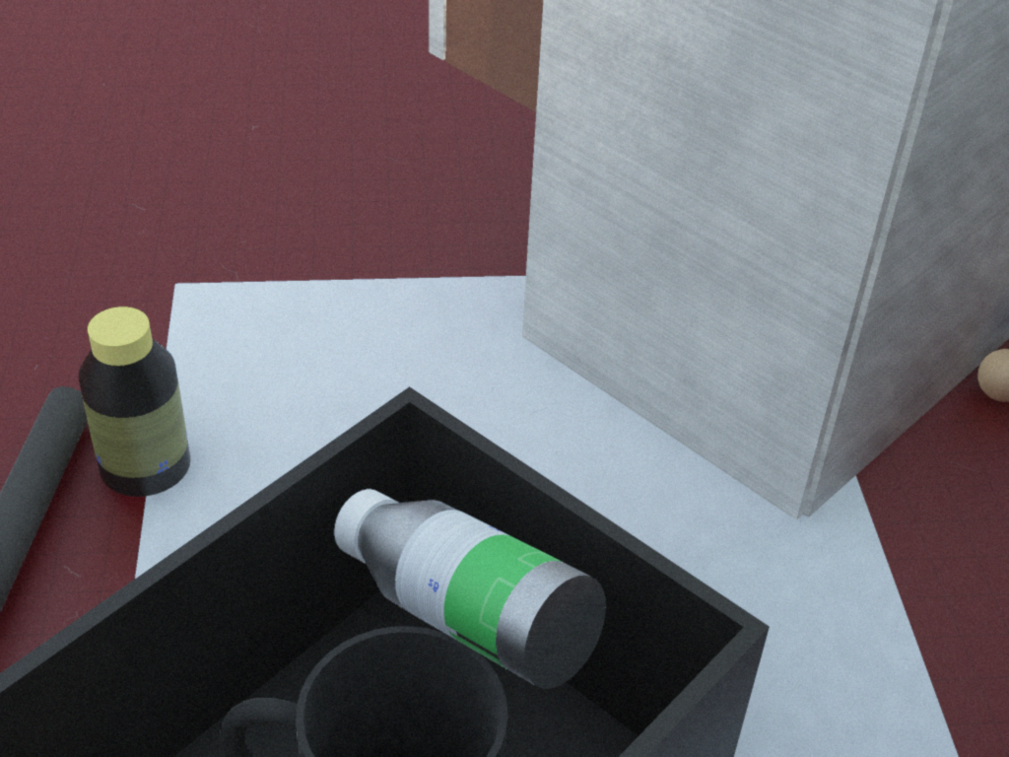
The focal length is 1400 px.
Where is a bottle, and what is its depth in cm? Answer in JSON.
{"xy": [133, 405], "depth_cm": 70.9}
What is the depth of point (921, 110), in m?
0.588
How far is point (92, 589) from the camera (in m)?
0.708
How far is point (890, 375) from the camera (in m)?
0.739
